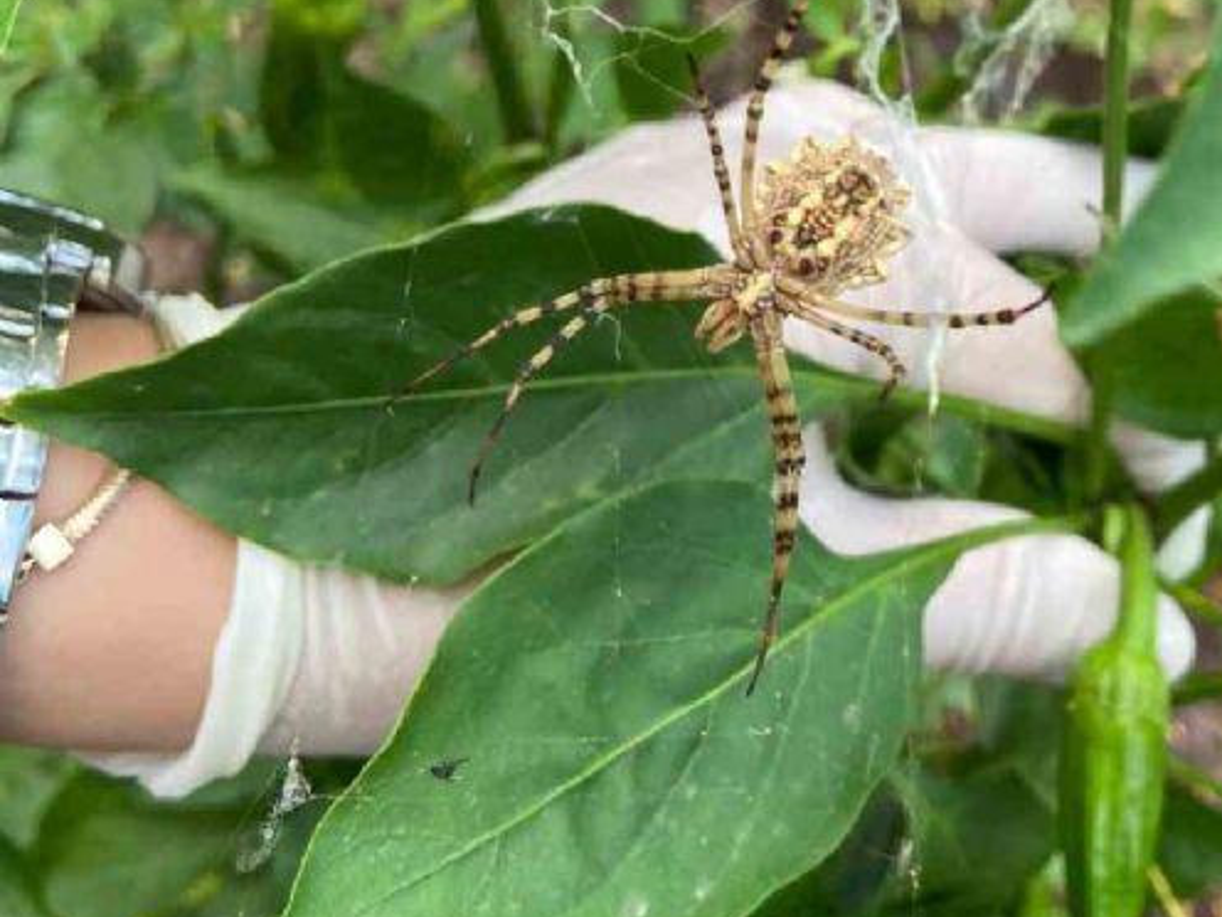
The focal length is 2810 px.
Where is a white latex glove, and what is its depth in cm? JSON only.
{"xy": [952, 260], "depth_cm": 45.0}
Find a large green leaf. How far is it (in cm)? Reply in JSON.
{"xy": [614, 755], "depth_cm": 30.7}
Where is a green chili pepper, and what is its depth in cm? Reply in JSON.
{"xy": [1114, 770], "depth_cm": 35.3}
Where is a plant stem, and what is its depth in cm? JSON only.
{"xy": [1114, 178], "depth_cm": 35.0}
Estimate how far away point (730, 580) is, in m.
0.322
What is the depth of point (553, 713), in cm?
30.5
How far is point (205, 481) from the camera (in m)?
0.320
